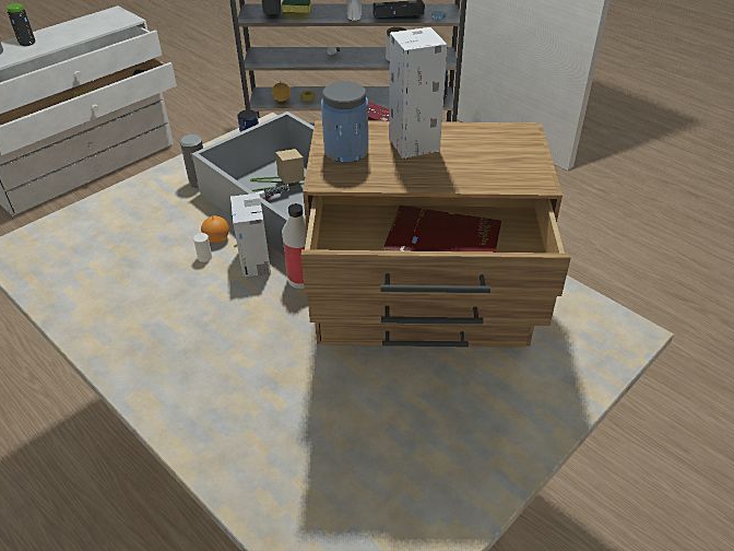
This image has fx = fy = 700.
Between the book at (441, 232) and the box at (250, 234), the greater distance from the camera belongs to the box.
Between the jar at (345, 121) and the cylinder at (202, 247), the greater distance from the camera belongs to the cylinder.
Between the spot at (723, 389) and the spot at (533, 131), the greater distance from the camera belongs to the spot at (723, 389).
